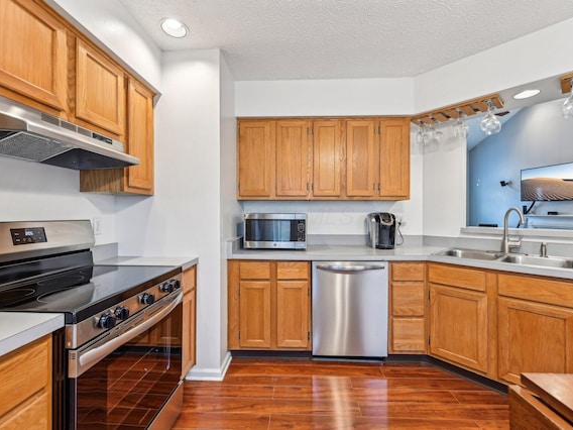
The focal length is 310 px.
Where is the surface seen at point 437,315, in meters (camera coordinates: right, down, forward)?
(1.22, 0.81, 2.48)

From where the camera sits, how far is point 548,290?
1.89 m

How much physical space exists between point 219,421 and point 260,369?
0.64 m

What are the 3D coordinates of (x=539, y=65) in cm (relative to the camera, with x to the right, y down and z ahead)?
(175, -104, 211)

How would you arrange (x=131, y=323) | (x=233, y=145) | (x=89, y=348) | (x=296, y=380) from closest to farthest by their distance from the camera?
(x=89, y=348) < (x=131, y=323) < (x=296, y=380) < (x=233, y=145)

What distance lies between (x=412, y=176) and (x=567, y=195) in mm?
1298

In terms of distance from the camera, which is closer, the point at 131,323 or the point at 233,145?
the point at 131,323

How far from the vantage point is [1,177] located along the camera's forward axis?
4.90 feet

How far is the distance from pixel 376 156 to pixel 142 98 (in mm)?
2043

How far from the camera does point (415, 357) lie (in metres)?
2.61

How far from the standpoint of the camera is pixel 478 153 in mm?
3326

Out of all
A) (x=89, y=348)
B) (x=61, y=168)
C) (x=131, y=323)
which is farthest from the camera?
(x=61, y=168)

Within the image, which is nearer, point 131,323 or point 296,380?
point 131,323

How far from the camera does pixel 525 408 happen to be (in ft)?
2.43

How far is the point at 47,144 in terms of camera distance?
1.38m

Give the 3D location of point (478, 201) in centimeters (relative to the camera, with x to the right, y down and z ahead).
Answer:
(195, -14, 310)

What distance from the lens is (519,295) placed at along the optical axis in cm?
201

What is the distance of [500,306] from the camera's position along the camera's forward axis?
82.5 inches

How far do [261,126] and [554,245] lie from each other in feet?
8.57

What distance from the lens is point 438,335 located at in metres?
2.47

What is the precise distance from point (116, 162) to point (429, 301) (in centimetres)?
251

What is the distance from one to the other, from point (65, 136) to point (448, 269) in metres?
2.57
